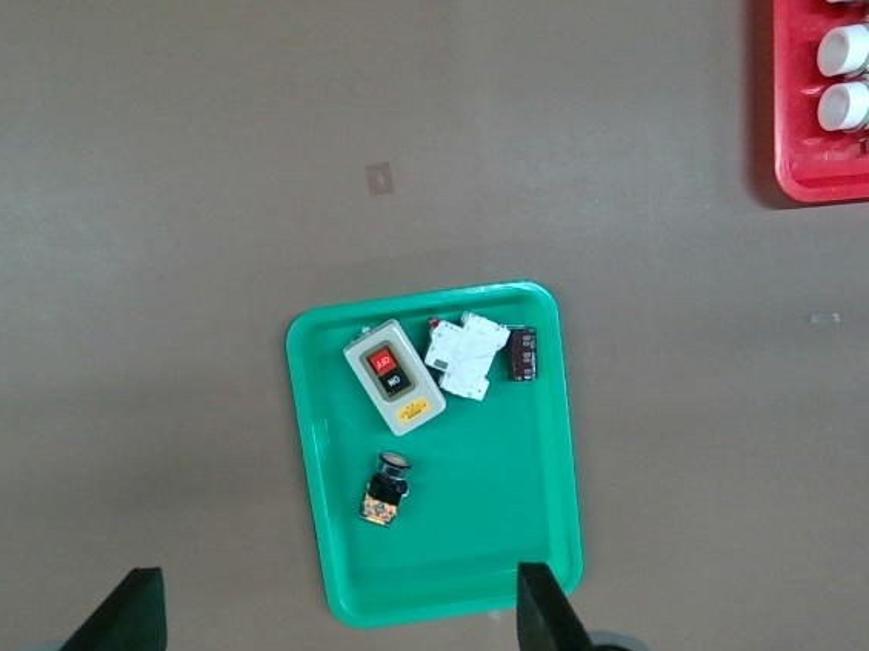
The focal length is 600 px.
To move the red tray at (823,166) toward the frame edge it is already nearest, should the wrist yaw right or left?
Left

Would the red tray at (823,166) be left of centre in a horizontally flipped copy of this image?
Yes

